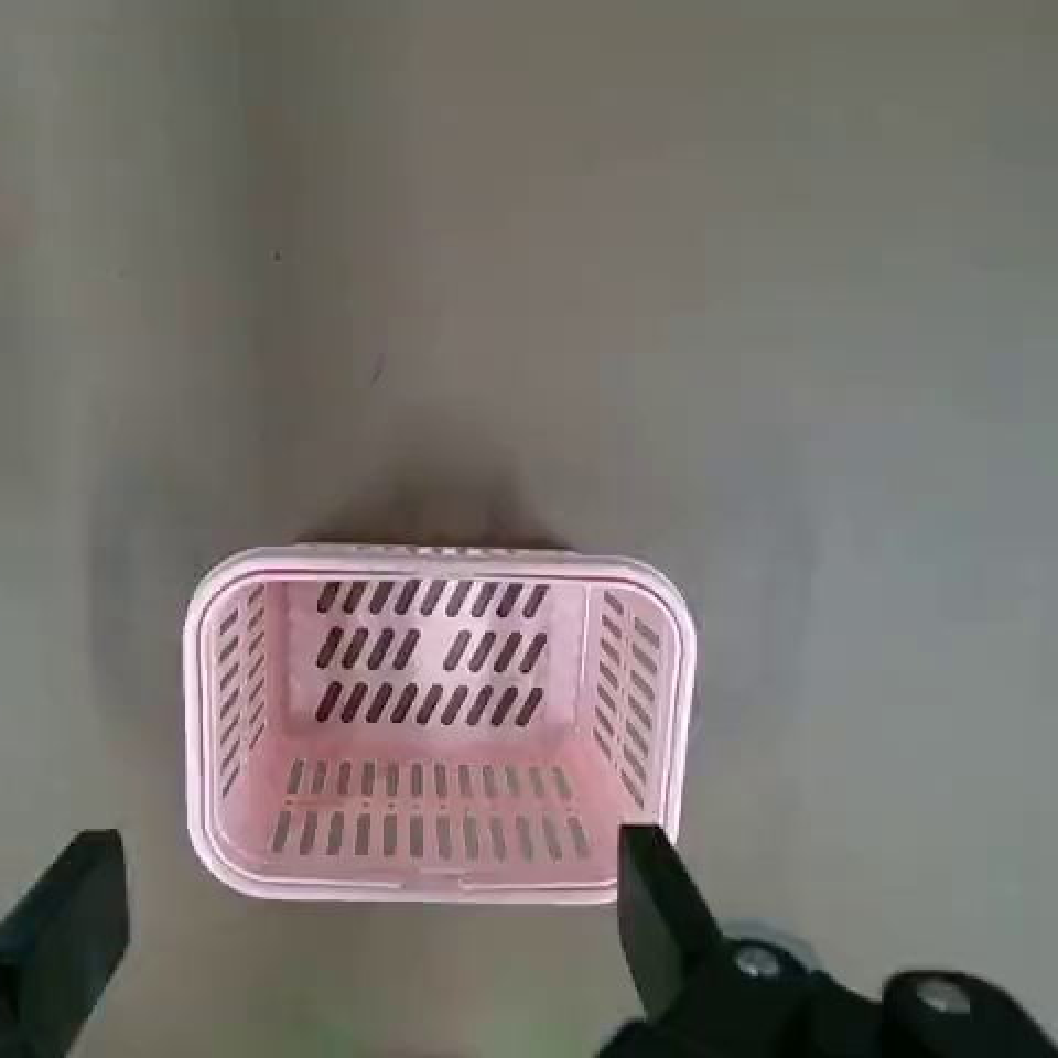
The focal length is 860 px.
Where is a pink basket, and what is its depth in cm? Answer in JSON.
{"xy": [426, 726], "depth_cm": 62.5}
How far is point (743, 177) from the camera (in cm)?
55.6
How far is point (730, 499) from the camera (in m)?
0.596
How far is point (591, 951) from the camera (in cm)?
66.0
